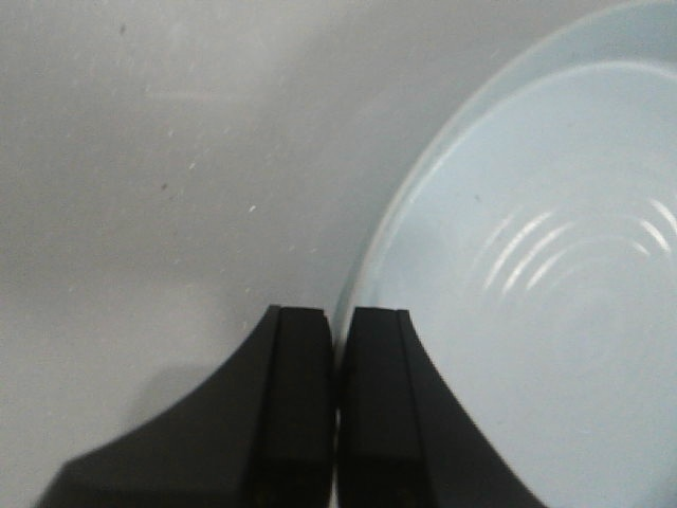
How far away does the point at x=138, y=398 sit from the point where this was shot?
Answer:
15.2 cm
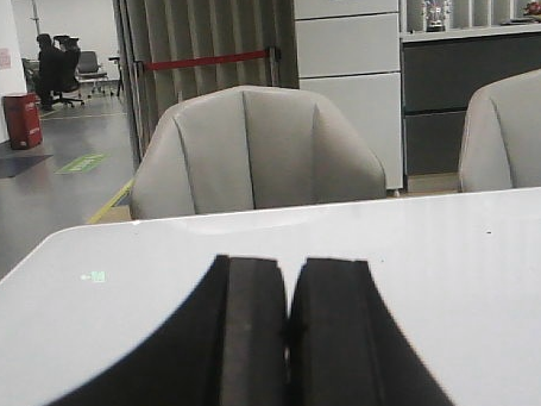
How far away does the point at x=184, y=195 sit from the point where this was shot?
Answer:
116.6 cm
